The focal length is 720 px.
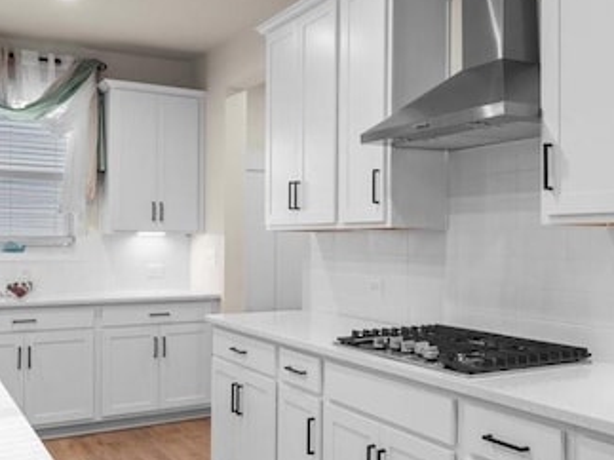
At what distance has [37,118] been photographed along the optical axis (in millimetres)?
5399

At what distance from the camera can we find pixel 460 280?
2.99m

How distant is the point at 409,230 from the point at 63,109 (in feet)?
10.8

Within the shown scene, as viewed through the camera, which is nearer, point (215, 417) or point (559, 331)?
point (559, 331)

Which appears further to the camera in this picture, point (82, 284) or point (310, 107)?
point (82, 284)

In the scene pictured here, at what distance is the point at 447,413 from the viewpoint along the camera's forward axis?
2.10 meters

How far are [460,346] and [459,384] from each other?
45 cm

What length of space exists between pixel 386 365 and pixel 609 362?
72cm

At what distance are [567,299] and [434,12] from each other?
1.35 m

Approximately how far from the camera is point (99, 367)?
16.5 ft

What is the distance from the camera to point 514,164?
272 centimetres

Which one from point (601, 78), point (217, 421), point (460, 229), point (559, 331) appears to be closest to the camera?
point (601, 78)

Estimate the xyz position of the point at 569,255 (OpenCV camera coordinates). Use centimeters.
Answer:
(91, 9, 248)

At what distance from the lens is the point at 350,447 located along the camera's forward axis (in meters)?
2.58

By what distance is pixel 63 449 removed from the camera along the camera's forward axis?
15.5 feet

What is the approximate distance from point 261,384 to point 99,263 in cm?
285

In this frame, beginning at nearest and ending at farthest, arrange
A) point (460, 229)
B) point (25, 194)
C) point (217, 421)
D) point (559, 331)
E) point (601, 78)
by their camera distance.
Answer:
point (601, 78) < point (559, 331) < point (460, 229) < point (217, 421) < point (25, 194)

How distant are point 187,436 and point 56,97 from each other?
2.63 metres

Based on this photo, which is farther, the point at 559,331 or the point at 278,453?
the point at 278,453

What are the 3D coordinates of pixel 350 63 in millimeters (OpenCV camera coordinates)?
(195, -735, 3190)

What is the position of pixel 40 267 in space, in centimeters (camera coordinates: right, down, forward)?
(-199, 28, 549)

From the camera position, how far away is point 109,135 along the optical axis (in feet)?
17.9

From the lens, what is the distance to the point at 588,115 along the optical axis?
2.05m
